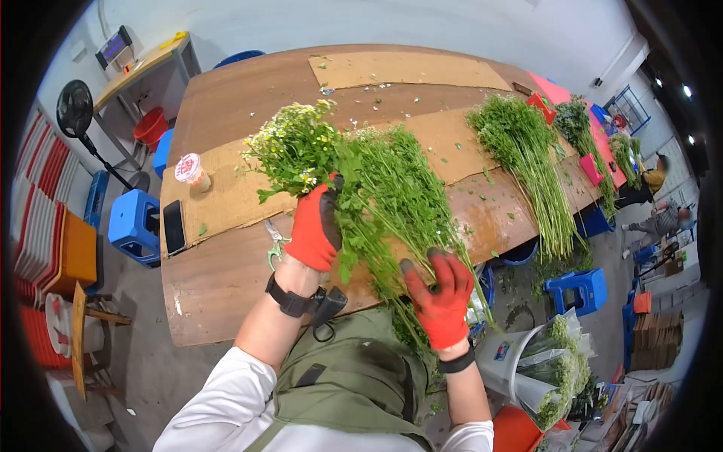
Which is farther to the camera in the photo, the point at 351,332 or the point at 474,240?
the point at 474,240

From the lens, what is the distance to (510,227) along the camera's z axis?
2.254 ft

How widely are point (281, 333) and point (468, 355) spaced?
0.301m

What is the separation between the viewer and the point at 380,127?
2.401ft

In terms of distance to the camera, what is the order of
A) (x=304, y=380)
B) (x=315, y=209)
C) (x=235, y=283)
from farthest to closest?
(x=235, y=283)
(x=304, y=380)
(x=315, y=209)

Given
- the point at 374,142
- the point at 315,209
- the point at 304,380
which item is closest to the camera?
the point at 315,209

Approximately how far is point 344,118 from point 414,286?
642 millimetres

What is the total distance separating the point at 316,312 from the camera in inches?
12.22

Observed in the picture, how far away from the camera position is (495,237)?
66.4cm

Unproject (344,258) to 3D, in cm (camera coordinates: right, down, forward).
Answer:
(-2.4, 3.6, 29.9)

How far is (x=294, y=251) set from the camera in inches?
10.87

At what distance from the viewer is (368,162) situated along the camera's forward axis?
2.100 ft

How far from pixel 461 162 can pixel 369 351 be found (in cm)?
65.7

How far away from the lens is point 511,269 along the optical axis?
56.78 inches

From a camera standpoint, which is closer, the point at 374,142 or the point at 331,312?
the point at 331,312

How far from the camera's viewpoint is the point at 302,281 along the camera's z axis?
0.922ft

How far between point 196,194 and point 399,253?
0.614 metres

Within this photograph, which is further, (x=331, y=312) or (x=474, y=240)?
(x=474, y=240)

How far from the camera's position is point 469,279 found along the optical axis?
0.300 meters

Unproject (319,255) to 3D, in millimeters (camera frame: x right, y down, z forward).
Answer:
(-54, 31, 280)

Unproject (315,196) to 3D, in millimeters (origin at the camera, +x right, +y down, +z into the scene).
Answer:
(-60, -43, 284)

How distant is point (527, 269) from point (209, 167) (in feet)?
6.704

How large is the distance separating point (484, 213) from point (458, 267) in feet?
1.621
